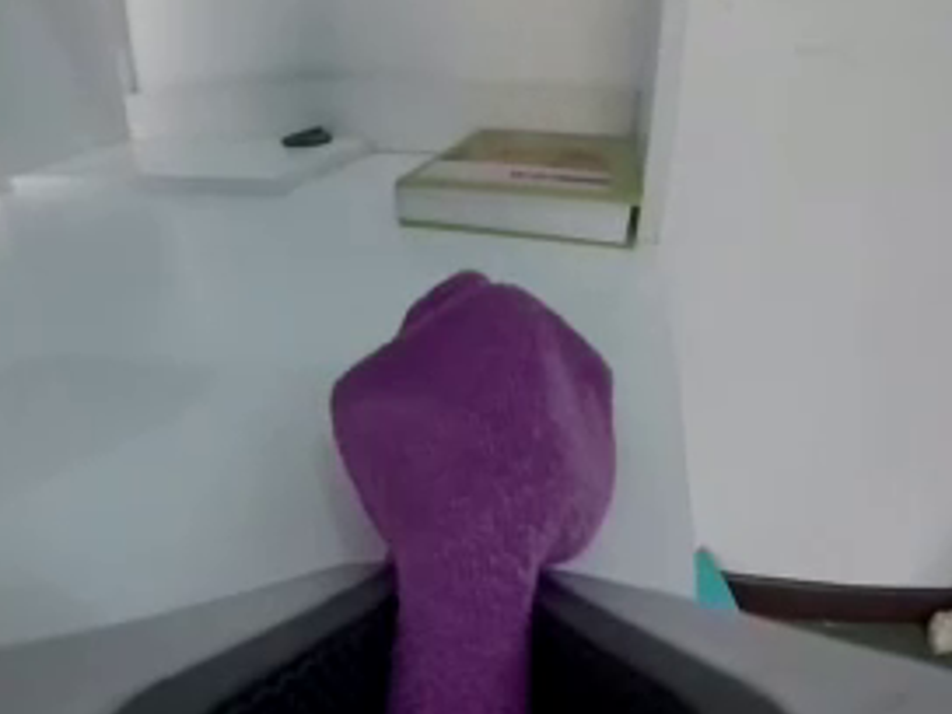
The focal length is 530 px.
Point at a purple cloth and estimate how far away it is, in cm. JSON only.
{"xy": [474, 428], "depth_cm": 10.1}
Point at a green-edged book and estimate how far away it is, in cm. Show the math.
Location: (526, 187)
Edge pixels: (404, 175), (638, 193)
Apparent size = √((638 − 404)² + (193 − 175)²) = 235 px
True size ≈ 15.4 cm
Distance = focal length × true size / apparent size = 530 × 15.4 / 235 = 34.7 cm
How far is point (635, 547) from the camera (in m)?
0.132
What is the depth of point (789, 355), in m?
0.594
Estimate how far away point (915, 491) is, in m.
0.626
